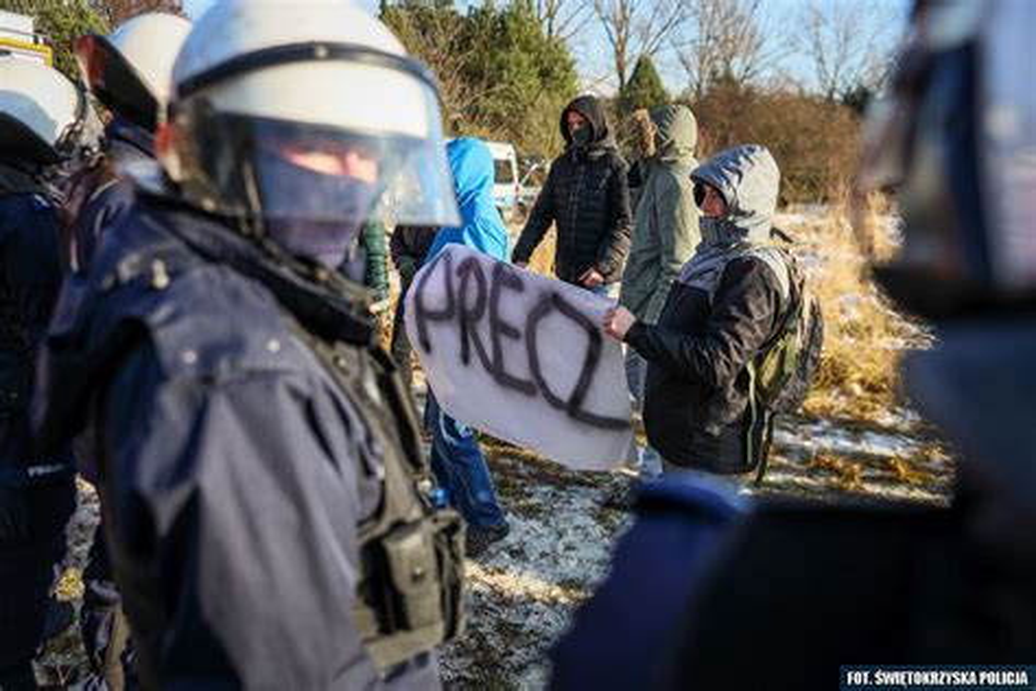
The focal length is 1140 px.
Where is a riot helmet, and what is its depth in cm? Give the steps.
Location: (134, 66)
Edges: (108, 108), (167, 14)
Apparent size = sqrt((167 - 108)**2 + (108 - 14)**2) = 111 px
Physical size ~ 26.0 cm
Depth = focal length * physical size / apparent size = 1140 * 26.0 / 111 = 267.0 cm
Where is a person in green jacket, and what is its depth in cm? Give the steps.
Location: (658, 237)
Edges: (624, 504), (676, 106)
Apparent size = sqrt((676 - 624)**2 + (504 - 106)**2) = 401 px
Physical size ~ 155.8 cm
Depth = focal length * physical size / apparent size = 1140 * 155.8 / 401 = 442.9 cm
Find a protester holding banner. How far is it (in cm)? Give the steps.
Location: (444, 427)
Edges: (471, 138), (471, 554)
Apparent size = 554 - 138 = 416 px
Physical size ~ 145.3 cm
Depth = focal length * physical size / apparent size = 1140 * 145.3 / 416 = 398.2 cm
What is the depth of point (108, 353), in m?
1.90
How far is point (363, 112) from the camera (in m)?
2.04
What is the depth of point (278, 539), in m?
1.84
